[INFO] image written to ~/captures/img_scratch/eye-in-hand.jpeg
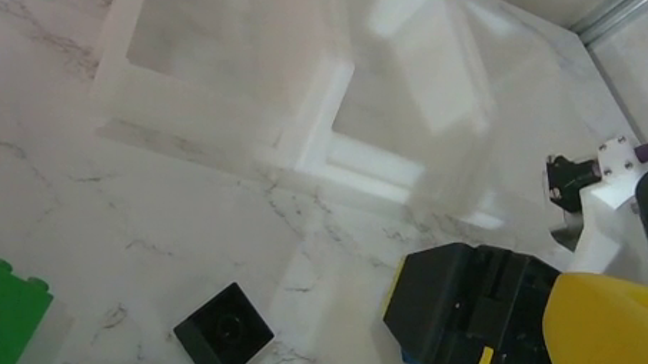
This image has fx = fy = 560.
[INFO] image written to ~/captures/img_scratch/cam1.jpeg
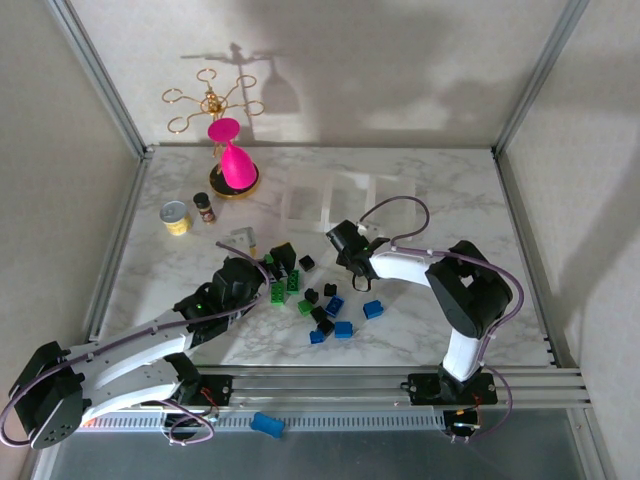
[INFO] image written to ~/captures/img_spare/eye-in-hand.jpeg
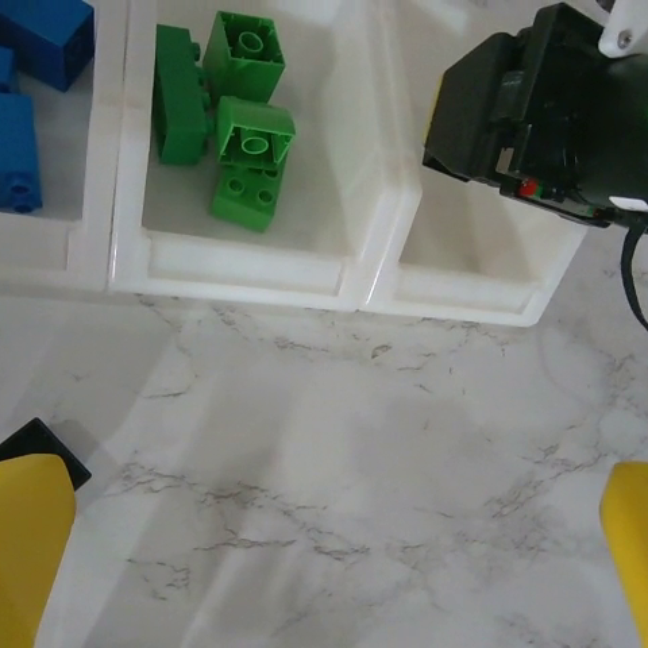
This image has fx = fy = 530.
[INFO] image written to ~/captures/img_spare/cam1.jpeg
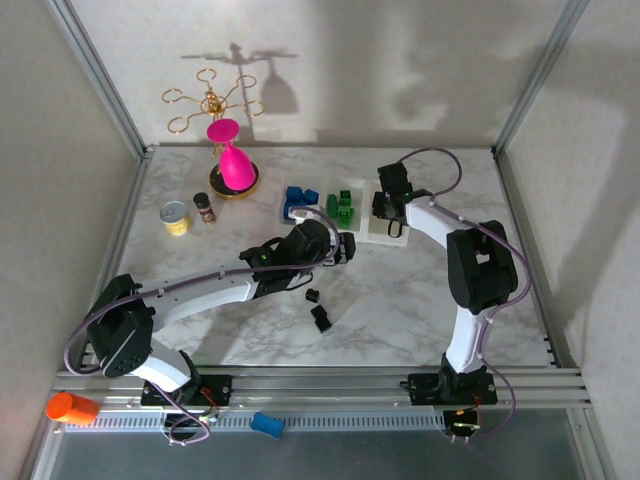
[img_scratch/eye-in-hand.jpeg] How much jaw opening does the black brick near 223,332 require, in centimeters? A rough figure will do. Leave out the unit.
4
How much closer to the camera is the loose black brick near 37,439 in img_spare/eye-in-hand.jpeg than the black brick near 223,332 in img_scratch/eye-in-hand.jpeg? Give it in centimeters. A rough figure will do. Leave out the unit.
5
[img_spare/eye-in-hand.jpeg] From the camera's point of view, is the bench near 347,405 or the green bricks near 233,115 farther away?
bench
